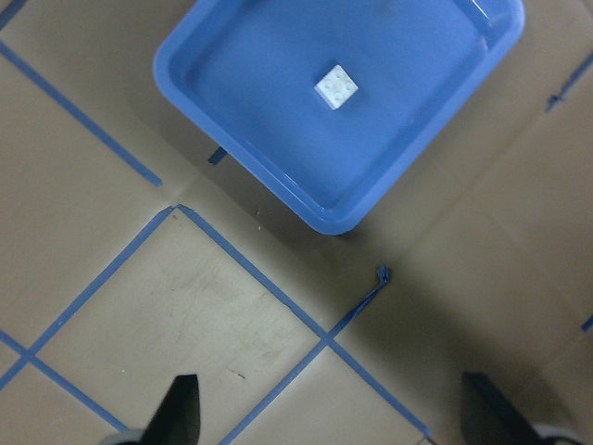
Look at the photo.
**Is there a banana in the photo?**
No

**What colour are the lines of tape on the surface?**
Blue

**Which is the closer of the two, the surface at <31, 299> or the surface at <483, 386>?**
The surface at <483, 386>

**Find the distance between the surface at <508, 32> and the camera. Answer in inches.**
18.1 inches

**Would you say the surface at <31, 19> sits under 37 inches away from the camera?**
Yes

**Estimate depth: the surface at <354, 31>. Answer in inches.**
18.4 inches

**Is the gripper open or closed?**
Open

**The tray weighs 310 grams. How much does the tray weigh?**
The tray weighs 310 grams.

